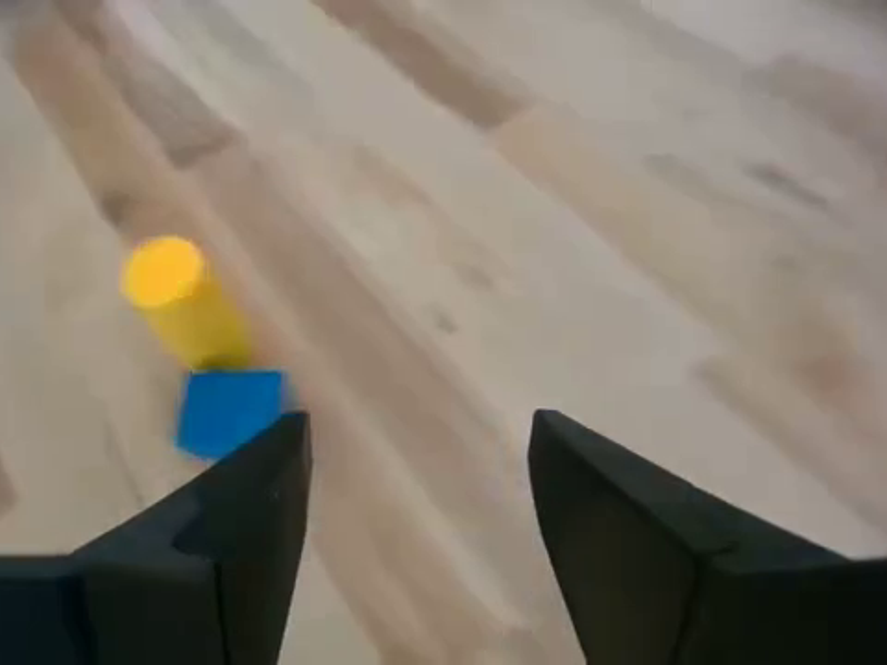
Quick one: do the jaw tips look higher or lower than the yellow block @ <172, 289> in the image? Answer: Lower
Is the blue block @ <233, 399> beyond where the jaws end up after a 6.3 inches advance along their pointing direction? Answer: No
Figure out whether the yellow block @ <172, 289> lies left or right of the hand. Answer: left
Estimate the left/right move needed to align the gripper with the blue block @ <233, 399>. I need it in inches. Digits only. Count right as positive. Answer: -2.4
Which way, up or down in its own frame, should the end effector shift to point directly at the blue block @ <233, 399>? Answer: down
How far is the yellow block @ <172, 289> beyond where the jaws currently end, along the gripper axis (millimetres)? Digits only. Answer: 106
